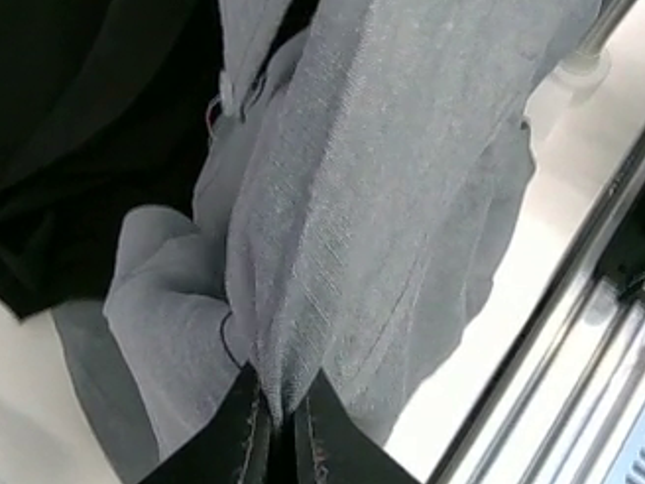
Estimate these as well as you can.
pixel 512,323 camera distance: 56 centimetres
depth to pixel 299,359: 14 centimetres
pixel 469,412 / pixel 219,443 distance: 46 centimetres
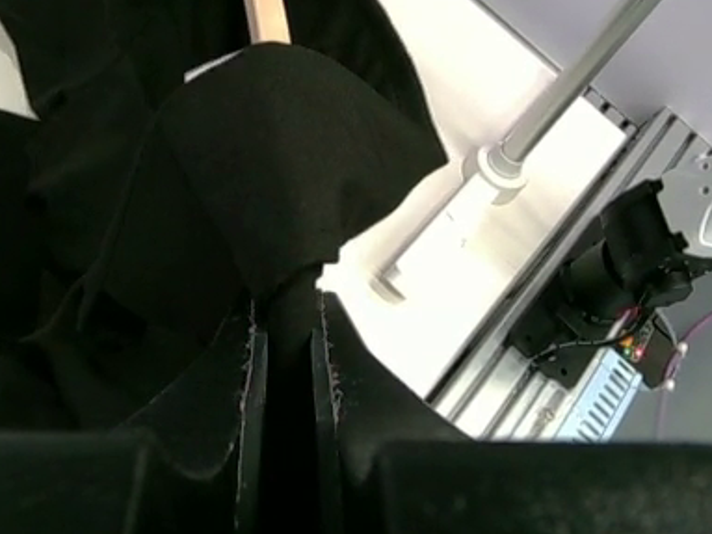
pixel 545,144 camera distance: 77 centimetres
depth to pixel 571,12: 87 centimetres
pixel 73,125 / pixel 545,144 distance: 48 centimetres
